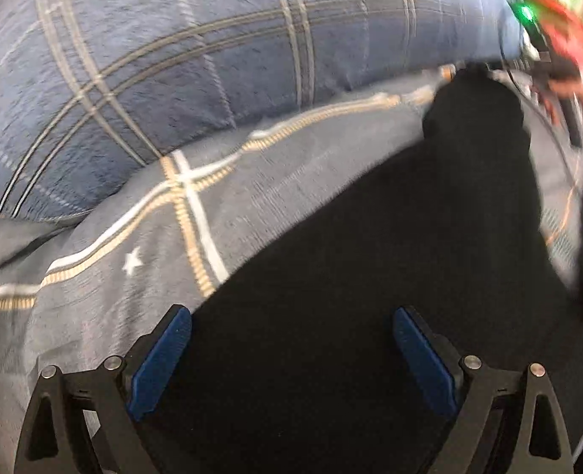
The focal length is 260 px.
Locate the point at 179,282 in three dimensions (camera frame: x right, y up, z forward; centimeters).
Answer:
(-6.1, -2.5, 13.2)

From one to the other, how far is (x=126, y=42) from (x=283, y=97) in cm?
14.4

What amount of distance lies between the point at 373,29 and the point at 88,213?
0.317 m

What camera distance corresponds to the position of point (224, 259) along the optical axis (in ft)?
0.451

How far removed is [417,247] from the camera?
125 millimetres

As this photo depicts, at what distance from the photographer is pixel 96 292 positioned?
128 millimetres

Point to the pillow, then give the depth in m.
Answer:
(210, 76), 0.158 m

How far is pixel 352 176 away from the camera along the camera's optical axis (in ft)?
0.544

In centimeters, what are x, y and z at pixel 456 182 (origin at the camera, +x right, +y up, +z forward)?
(10.4, 3.4, 14.0)

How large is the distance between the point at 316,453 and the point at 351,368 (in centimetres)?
4.3

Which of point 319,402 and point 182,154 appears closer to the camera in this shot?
point 319,402

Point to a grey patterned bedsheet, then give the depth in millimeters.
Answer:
(125, 288), 130 millimeters

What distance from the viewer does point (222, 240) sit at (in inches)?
5.64

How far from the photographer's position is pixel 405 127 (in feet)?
0.642

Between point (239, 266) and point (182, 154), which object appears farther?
point (182, 154)

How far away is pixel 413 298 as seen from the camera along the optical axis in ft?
0.371

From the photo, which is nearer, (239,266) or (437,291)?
(437,291)

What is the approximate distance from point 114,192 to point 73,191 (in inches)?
1.45

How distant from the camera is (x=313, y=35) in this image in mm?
174
